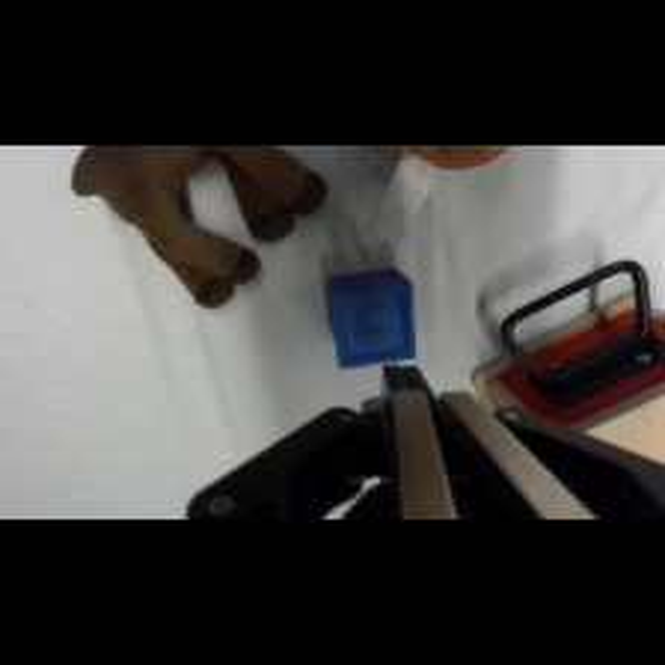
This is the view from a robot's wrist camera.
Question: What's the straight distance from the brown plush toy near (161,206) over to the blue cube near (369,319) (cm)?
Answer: About 15.0 centimetres

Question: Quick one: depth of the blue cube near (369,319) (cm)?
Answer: About 24.8 centimetres

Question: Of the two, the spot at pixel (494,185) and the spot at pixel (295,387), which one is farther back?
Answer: The spot at pixel (295,387)

